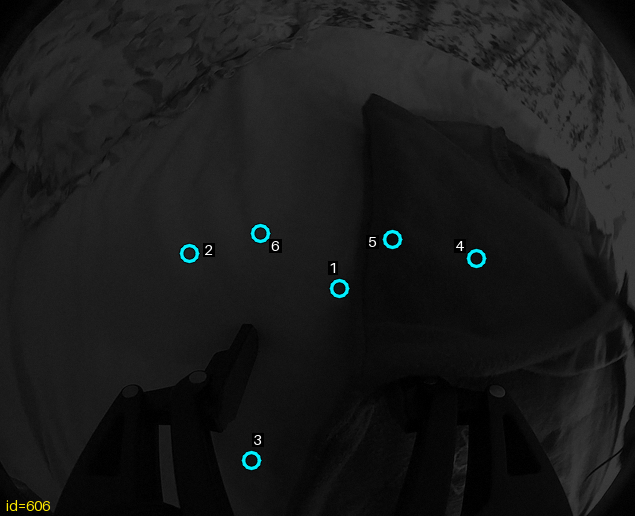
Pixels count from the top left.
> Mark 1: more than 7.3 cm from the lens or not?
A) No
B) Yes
B
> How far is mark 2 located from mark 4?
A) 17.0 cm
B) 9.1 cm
A
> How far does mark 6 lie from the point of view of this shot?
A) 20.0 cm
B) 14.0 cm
B
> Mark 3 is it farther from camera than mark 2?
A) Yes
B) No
B
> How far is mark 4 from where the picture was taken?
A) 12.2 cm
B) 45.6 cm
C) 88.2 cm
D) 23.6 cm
A
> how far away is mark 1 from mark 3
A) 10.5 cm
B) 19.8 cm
A
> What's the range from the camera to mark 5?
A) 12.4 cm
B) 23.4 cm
A
